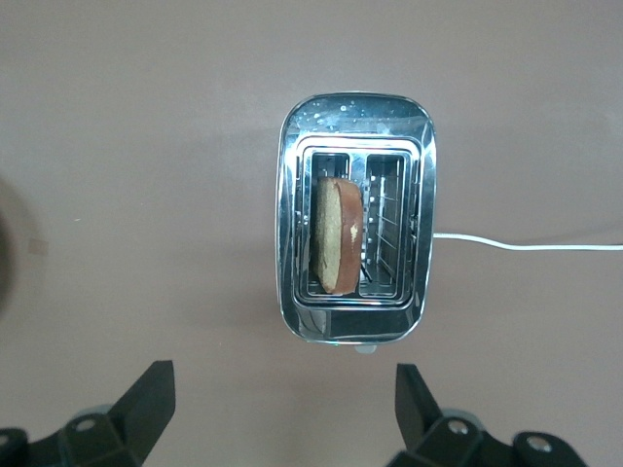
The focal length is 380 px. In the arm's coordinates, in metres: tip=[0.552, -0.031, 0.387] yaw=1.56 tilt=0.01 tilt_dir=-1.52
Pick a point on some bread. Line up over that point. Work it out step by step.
Bread: at (336, 263)
Going straight down, the gripper lands at: (302, 270)
Error right in the picture ≈ 0.031 m
Error up in the picture ≈ 0.016 m
Picture right, in the arm's axes = (cos(yaw), sin(yaw)) = (cos(1.56), sin(1.56)) = (0.011, 1.000)
Picture up, in the arm's axes = (-sin(yaw), cos(yaw)) = (-1.000, 0.011)
Move = error right × picture right + error up × picture up = 0.031 × (0.011, 1.000) + 0.016 × (-1.000, 0.011) = (-0.016, 0.031) m
New position = tip + move = (0.552, -0.031) + (-0.016, 0.031) = (0.536, 0.000) m
Distance to move = √((-0.016)² + 0.031²) = 0.035 m
Already lined up (within 0.02 m)? 0.035 ≥ 0.02, so no
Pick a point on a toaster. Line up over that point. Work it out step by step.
Toaster: at (373, 140)
Going straight down, the gripper lands at: (302, 270)
Error right in the picture ≈ 0.068 m
Error up in the picture ≈ 0.125 m
Picture right, in the arm's axes = (cos(yaw), sin(yaw)) = (cos(1.56), sin(1.56)) = (0.011, 1.000)
Picture up, in the arm's axes = (-sin(yaw), cos(yaw)) = (-1.000, 0.011)
Move = error right × picture right + error up × picture up = 0.068 × (0.011, 1.000) + 0.125 × (-1.000, 0.011) = (-0.124, 0.069) m
New position = tip + move = (0.552, -0.031) + (-0.124, 0.069) = (0.428, 0.038) m
Distance to move = √((-0.124)² + 0.069²) = 0.142 m
Already lined up (within 0.02 m)? 0.142 ≥ 0.02, so no
